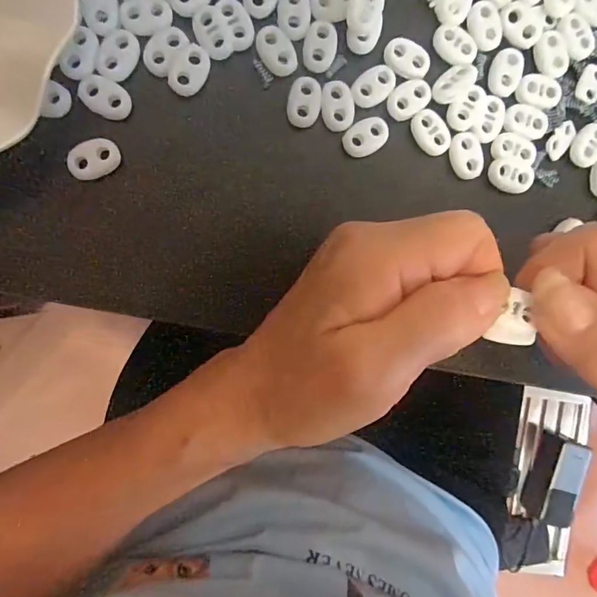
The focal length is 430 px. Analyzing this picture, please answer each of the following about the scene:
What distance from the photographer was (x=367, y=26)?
0.647 feet

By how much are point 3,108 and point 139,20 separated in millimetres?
69

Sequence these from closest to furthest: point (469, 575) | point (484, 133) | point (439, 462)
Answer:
1. point (484, 133)
2. point (469, 575)
3. point (439, 462)

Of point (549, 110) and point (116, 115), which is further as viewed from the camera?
point (549, 110)

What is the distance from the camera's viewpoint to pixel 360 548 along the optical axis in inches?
9.92

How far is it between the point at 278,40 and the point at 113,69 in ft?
0.24

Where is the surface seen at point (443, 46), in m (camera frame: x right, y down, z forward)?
(0.070, -0.121, 0.208)

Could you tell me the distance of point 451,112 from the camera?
20.9cm

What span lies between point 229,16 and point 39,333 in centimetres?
74.8

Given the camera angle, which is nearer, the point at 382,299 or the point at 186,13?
the point at 382,299

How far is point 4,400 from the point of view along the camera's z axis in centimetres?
83.1

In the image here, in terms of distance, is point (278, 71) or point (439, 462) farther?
point (439, 462)

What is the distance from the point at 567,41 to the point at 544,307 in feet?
0.52

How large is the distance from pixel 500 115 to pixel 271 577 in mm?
261

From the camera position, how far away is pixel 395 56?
0.20 m

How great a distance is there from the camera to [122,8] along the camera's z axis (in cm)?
18.8

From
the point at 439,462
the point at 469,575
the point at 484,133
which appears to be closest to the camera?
the point at 484,133

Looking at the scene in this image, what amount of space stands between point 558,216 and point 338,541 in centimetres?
21.5

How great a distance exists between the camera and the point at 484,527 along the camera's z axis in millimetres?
365

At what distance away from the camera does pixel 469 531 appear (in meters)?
0.34

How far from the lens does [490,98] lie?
21.0 cm

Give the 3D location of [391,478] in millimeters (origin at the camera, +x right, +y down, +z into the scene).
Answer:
(67, 129, 310)

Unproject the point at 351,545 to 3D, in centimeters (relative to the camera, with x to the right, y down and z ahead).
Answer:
(3.1, 14.3, 25.1)
